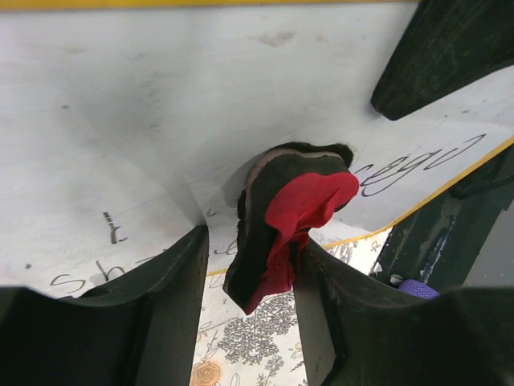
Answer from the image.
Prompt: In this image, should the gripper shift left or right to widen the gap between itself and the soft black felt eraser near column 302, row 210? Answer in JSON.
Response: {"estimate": "left"}

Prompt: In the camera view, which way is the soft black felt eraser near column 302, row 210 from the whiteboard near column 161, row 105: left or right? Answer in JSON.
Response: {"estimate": "right"}

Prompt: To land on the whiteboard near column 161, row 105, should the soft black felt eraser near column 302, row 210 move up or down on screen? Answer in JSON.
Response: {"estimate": "up"}

